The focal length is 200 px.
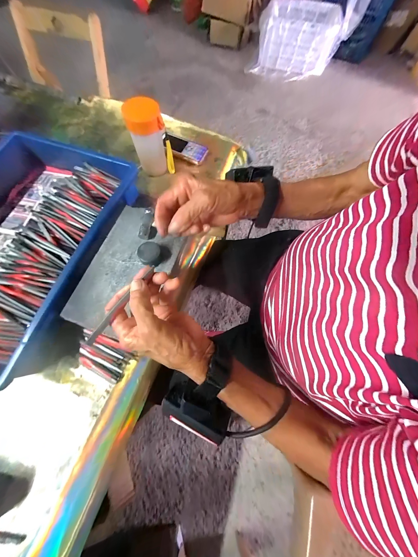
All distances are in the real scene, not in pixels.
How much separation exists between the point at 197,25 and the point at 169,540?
9.980 feet

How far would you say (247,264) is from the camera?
517mm

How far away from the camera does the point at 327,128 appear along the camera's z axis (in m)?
1.43

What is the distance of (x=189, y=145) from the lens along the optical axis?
1.654ft

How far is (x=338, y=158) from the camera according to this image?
126.3cm

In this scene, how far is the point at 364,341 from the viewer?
168 mm

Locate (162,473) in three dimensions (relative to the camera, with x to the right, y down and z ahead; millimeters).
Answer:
(-161, 675, 698)

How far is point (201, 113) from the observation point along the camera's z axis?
143.0cm

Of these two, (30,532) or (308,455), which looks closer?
(308,455)

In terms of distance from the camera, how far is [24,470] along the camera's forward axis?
285 millimetres

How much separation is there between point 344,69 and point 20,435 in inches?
106.07

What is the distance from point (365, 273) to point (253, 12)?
2.51 metres

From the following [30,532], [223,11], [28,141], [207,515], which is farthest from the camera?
[223,11]

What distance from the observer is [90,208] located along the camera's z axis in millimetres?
384

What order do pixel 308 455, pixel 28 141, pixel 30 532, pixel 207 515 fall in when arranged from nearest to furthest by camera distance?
pixel 308 455
pixel 30 532
pixel 28 141
pixel 207 515

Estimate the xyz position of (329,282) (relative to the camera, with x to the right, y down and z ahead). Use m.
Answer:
(0.131, 0.004, 0.219)

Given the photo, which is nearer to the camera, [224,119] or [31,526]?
[31,526]

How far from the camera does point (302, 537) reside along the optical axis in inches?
15.87

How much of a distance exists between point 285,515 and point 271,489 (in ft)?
0.28

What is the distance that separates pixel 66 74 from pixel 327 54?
1.80m

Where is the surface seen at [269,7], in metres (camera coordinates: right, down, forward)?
(0.443, -1.998, 1.486)

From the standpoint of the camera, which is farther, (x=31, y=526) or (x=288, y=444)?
(x=31, y=526)

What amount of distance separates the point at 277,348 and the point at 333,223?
179 mm
